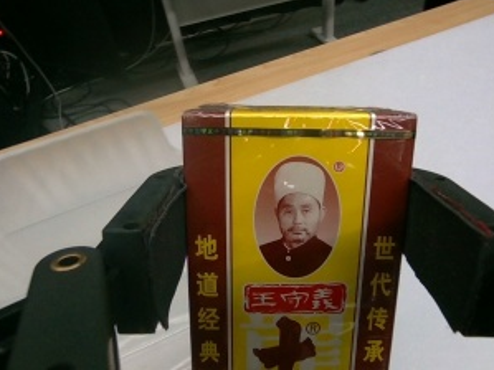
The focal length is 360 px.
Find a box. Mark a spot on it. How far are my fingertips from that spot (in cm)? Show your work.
Where the fingertips would meet: at (290, 195), depth ~ 11.4 cm
Box: at (296, 170), depth ~ 8.8 cm
Ahead = object depth - fingertip depth = 8.8 - 11.4 = -2.6 cm
Right of the fingertips ~ -0.1 cm
Down from the fingertips ~ -0.8 cm
Distance = sqrt(ahead**2 + right**2 + down**2) = sqrt((-2.6)**2 + (-0.1)**2 + (-0.8)**2) = 2.7 cm
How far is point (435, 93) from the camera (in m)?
0.376
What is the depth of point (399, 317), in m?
0.224
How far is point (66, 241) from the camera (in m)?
0.236
